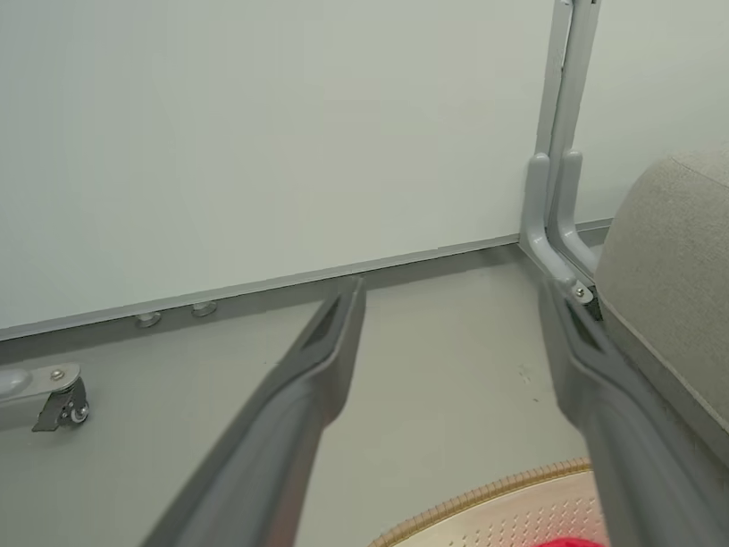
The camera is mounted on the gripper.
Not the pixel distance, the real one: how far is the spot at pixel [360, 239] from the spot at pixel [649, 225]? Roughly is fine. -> approx. 43 centimeters
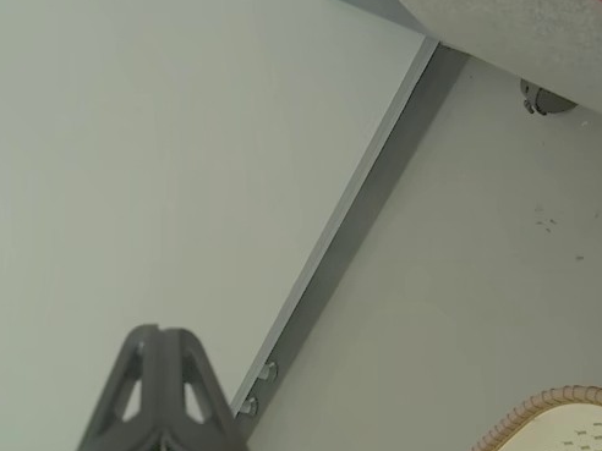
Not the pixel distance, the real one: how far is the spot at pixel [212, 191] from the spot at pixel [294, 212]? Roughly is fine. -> approx. 12 centimeters
